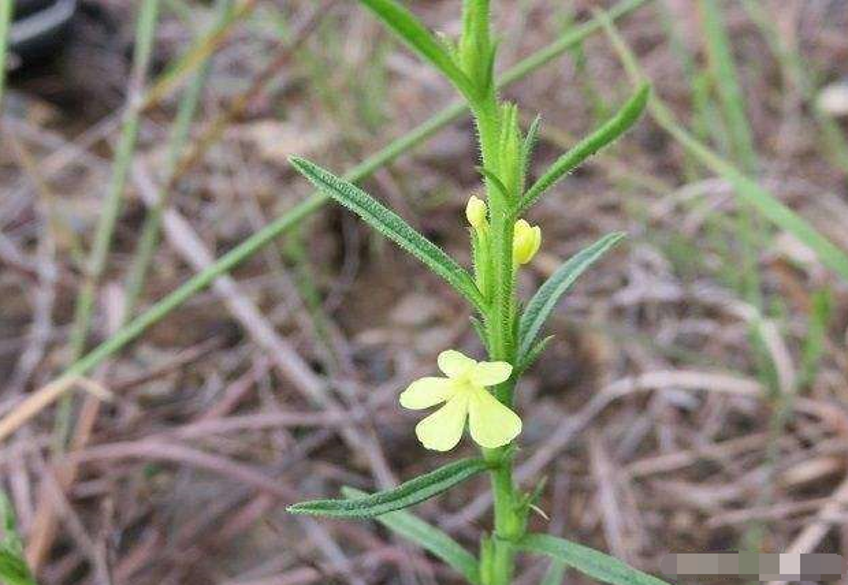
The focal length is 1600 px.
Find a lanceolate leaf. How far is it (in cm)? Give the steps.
Position in the image: (397, 494)
Opposite edges: (290, 511), (487, 468)
Span in pixels = √((487 - 290)² + (511 - 468)²) = 202 px
Actual span ≈ 1.7 cm
Depth = focal length · actual span / span in pixels = 1600 · 1.7 / 202 = 13.5 cm
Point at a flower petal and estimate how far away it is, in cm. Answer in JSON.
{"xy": [445, 425], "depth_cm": 13.2}
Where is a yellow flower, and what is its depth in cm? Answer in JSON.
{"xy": [462, 403], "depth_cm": 13.3}
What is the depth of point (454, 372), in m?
0.134
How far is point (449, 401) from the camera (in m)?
0.134
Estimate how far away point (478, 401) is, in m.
0.133
